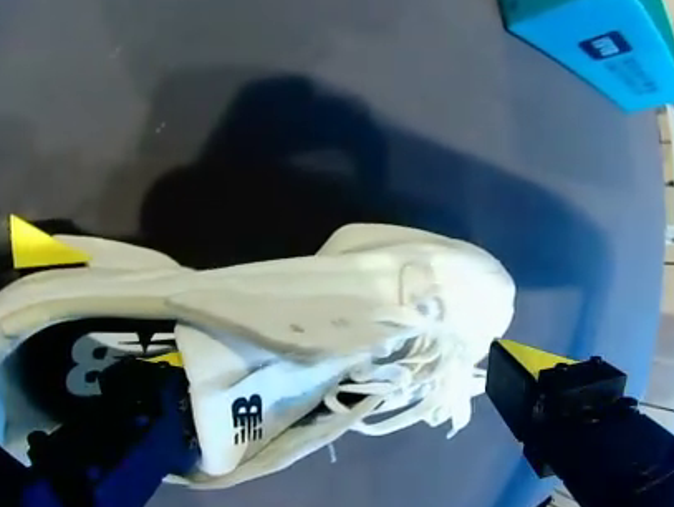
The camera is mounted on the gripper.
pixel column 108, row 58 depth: 14.1 cm
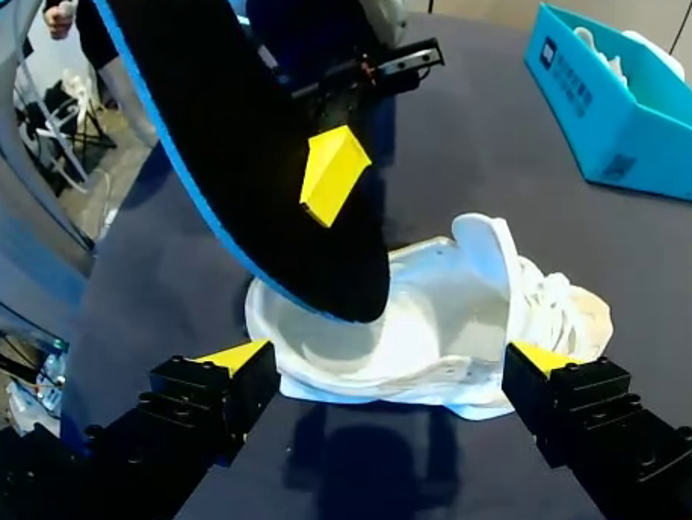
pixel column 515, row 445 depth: 20.8 cm
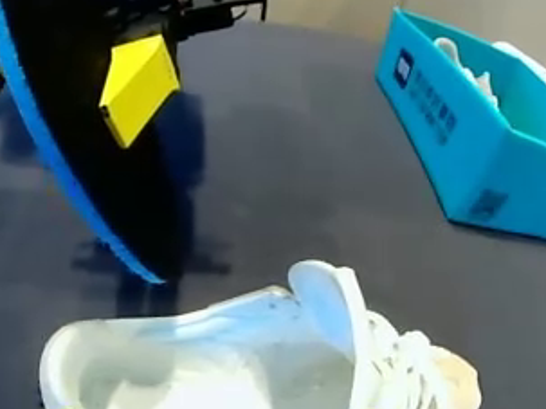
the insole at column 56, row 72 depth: 8.4 cm
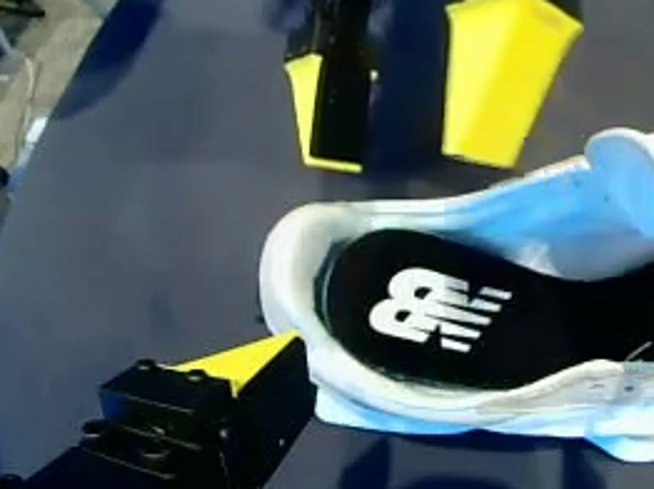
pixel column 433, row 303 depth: 20.8 cm
